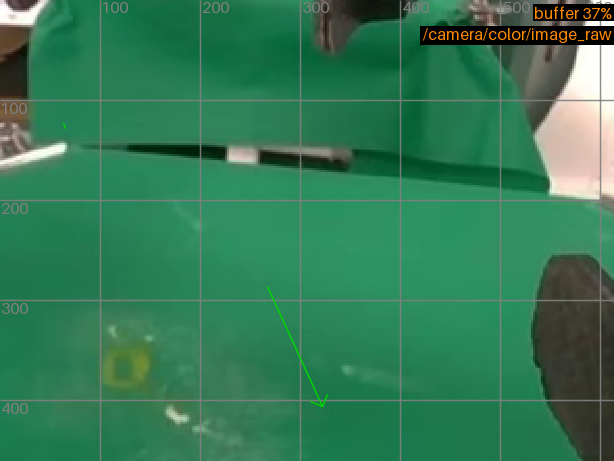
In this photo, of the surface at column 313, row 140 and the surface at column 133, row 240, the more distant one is the surface at column 313, row 140.
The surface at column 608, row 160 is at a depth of 2.02 m.
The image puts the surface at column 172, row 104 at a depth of 1.40 m.
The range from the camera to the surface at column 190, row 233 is 0.81 m.
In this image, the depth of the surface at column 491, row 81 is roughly 1.38 m.
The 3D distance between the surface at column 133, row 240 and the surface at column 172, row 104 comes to 0.64 m.
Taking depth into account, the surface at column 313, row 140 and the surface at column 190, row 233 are 0.65 m apart.
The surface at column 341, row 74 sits 1.39 m from the camera.
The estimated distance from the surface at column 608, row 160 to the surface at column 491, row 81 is 0.72 m.
